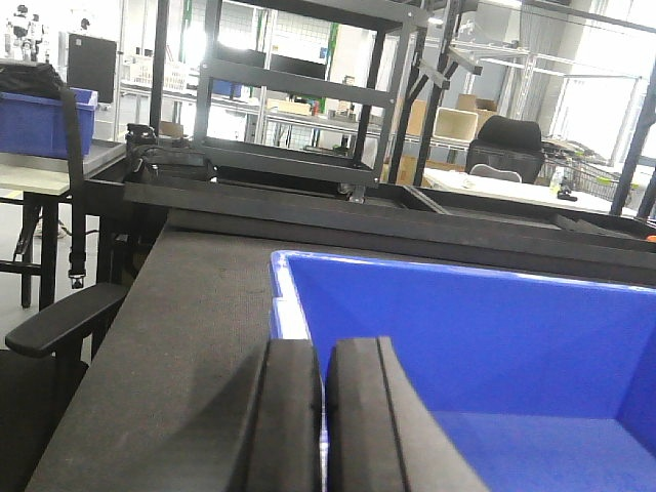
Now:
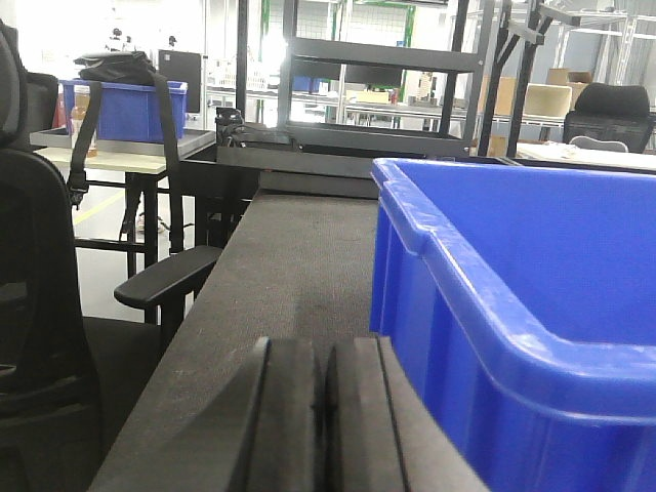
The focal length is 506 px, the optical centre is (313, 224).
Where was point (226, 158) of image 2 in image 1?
[134, 195]
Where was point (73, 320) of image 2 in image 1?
out of view
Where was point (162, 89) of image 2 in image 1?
[69, 106]
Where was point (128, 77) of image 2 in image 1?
[32, 88]
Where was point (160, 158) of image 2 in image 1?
[63, 176]
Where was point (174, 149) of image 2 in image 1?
[79, 169]
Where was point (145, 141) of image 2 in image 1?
[47, 156]
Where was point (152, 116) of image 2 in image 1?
[57, 130]
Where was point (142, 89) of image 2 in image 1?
[47, 102]
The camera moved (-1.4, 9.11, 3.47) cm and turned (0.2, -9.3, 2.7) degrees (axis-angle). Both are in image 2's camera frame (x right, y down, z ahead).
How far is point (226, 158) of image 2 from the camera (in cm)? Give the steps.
Same point in image 1: (134, 195)
Lens distortion: small
Without the rotation = (134, 195) rotated by (-0.2, 9.3, -2.7) degrees = (221, 204)
Parallax in y = 204 − 158 = 46 px
Pixels from centre = 204 − 224 = -20 px
Depth = (focal length × move down − pixels from centre × move ahead) ÷ parallax = (506 × 9.11 − (-20) × 3.47) ÷ 46 = (4609.66 − (-69.4)) ÷ 46 = 4679.06 ÷ 46 = 101.7 cm
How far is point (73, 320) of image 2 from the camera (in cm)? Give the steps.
Same point in image 1: out of view, so can't triangulate
Depth ≈ 79.6 cm
